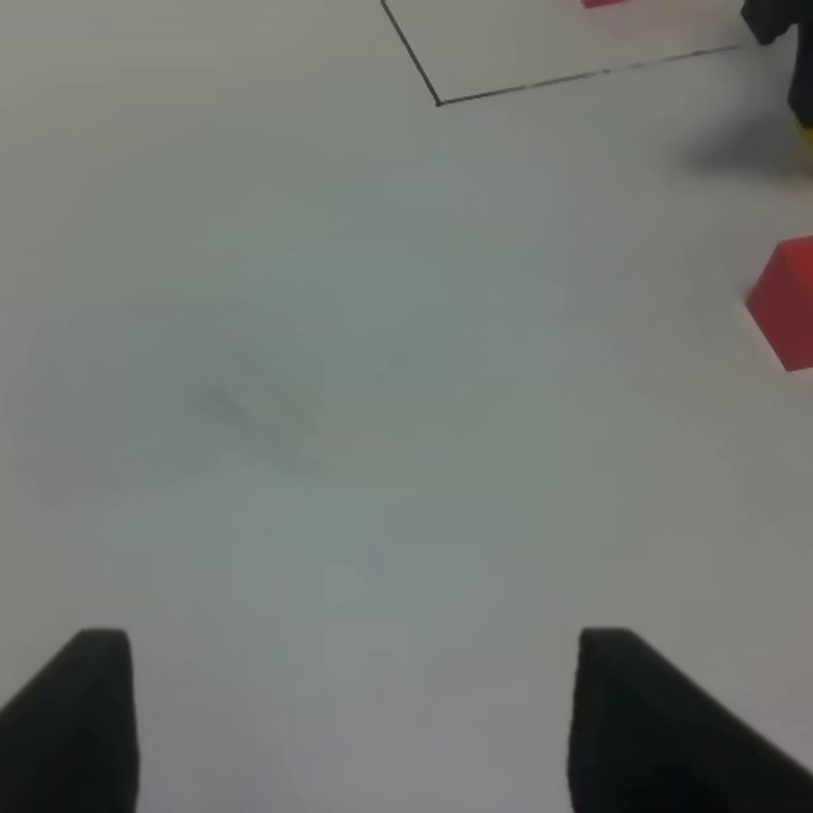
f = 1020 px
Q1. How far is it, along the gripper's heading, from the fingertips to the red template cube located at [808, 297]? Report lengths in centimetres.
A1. The axial distance from the jaws to the red template cube located at [808, 297] is 29.8 centimetres.

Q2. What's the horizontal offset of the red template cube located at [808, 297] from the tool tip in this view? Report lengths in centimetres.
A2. The left/right displacement of the red template cube located at [808, 297] relative to the tool tip is 18.9 centimetres to the right.

